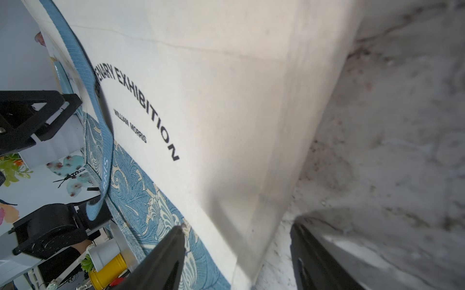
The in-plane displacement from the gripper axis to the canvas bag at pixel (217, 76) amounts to 0.8 cm to the left and 8.1 cm up.
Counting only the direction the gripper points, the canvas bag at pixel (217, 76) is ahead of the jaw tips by 1.0 cm.
